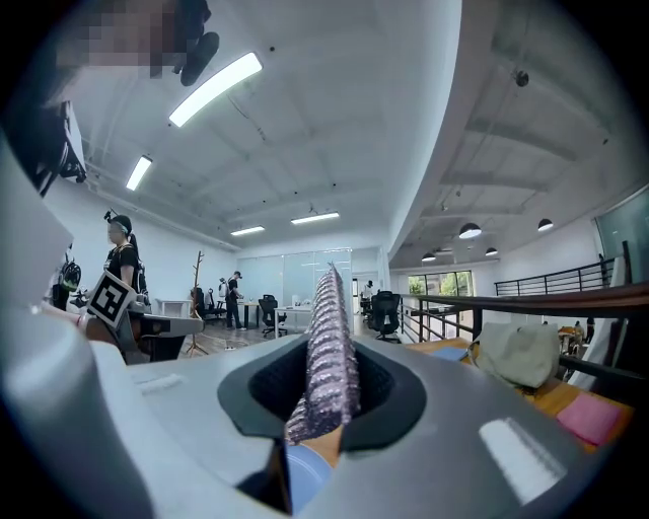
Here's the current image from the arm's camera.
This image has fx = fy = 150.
**Question:** What's the camera depth reading for point column 393, row 341? Roughly is fine. Don't use digits.
**Answer:** two hundred fifty-eight centimetres

**Question:** Point column 188, row 189 is how far from the camera? Roughly is fine. Don't use digits.
**Answer:** two hundred ninety-five centimetres

**Question:** What's the depth to point column 427, row 240? Roughly is fine. Don't use digits.
**Answer:** four hundred eighty-seven centimetres

**Question:** How far would I have to move to get from point column 331, row 222 to point column 393, row 341 in a straight line? Roughly is fine. Don't use digits.
**Answer:** three hundred forty-one centimetres

